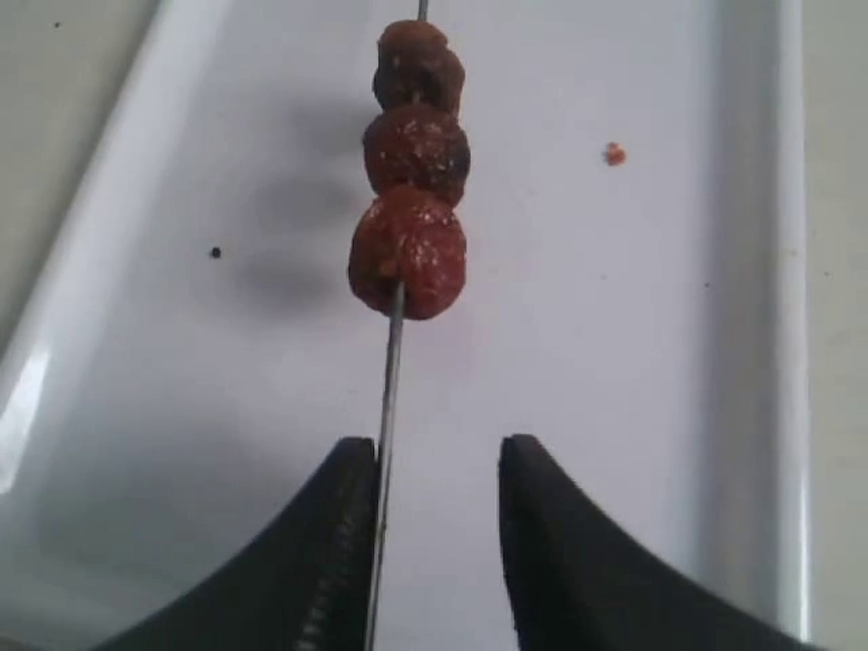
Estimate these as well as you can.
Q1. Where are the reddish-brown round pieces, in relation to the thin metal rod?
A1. The round pieces are threaded onto the metal rod.

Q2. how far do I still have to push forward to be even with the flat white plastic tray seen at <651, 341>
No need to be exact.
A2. Roughly 2 inches ahead of the tips.

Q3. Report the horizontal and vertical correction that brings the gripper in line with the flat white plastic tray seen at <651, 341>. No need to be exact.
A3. 2 inches to the right and 0 inches up, roughly.

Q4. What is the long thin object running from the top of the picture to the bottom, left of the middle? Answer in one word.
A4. Skewer

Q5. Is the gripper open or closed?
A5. It is open.

